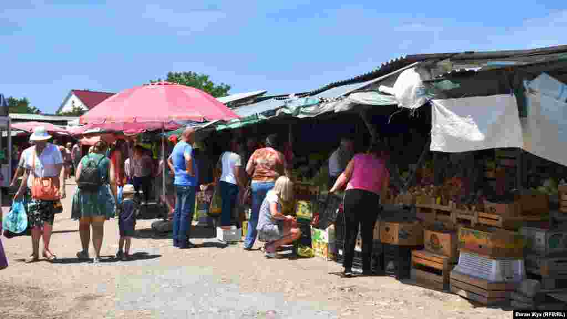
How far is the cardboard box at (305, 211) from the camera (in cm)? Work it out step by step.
Edges: (304, 200), (304, 219)
Actual span ~ 29.0 cm
Apparent span = 219 - 200 = 19 px
Focal length ~ 600 px
Distance = focal length * actual span / apparent span = 600 * 29.0 / 19 = 915.8 cm
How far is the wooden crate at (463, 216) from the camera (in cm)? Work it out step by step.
Edges: (451, 212), (477, 218)
Actual span ~ 31.4 cm
Apparent span = sqrt((477 - 451)**2 + (218 - 212)**2) = 27 px
Distance = focal length * actual span / apparent span = 600 * 31.4 / 27 = 697.8 cm
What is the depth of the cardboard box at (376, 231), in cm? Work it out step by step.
Edges: (376, 221), (376, 240)
Actual span ~ 24.5 cm
Apparent span = 240 - 221 = 19 px
Distance = focal length * actual span / apparent span = 600 * 24.5 / 19 = 773.7 cm
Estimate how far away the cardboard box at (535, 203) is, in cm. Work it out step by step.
Edges: (518, 201), (549, 201)
Actual span ~ 34.4 cm
Apparent span = 549 - 518 = 31 px
Distance = focal length * actual span / apparent span = 600 * 34.4 / 31 = 665.8 cm
